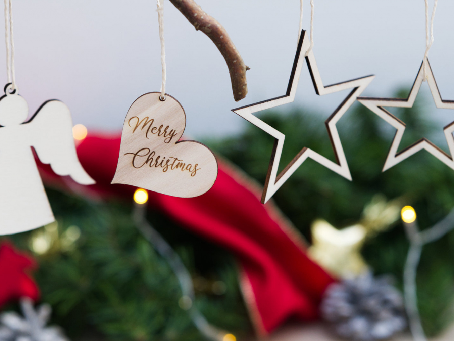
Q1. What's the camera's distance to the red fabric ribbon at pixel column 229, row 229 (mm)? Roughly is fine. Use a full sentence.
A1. The depth at the red fabric ribbon at pixel column 229, row 229 is 684 millimeters.

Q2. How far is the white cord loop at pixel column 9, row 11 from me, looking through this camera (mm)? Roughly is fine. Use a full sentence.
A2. Relative to the camera, the white cord loop at pixel column 9, row 11 sits at a depth of 418 millimeters.

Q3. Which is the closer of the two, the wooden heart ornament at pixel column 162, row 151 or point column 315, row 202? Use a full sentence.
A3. In this photo, of the wooden heart ornament at pixel column 162, row 151 and point column 315, row 202, the one closer to the camera is the wooden heart ornament at pixel column 162, row 151.

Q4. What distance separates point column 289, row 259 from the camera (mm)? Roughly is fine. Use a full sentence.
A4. Seen from the camera, point column 289, row 259 lies at a depth of 688 millimeters.

